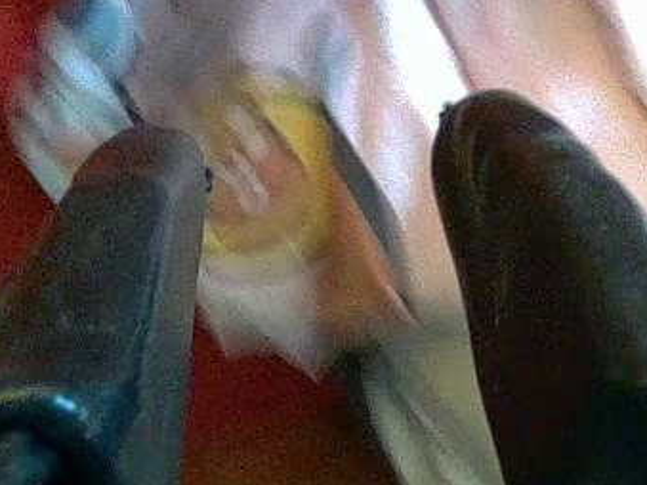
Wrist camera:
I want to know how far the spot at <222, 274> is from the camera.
284 mm

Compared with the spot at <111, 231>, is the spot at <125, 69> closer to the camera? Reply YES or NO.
NO

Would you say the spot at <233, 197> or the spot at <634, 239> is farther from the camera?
the spot at <233, 197>

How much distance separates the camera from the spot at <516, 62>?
258 mm

